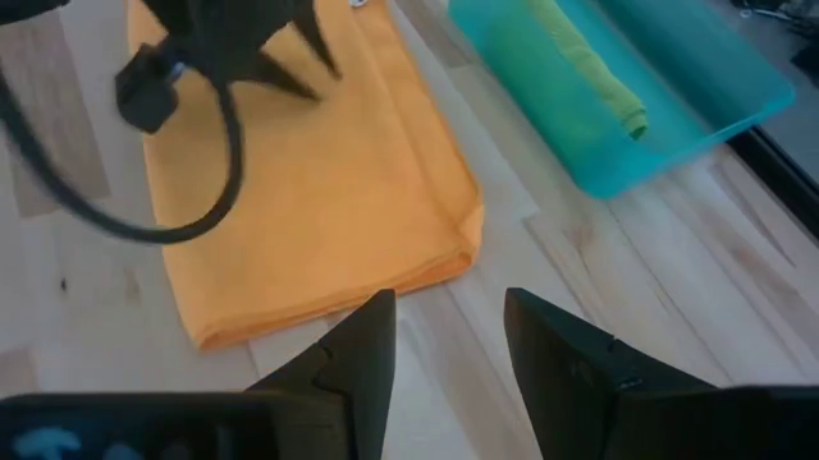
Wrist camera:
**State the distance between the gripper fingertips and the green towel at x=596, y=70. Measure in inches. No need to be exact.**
10 in

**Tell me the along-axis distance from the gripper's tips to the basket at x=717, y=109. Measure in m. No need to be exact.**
0.30 m

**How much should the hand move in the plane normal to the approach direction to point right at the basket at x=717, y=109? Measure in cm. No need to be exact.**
right 28 cm and up 3 cm

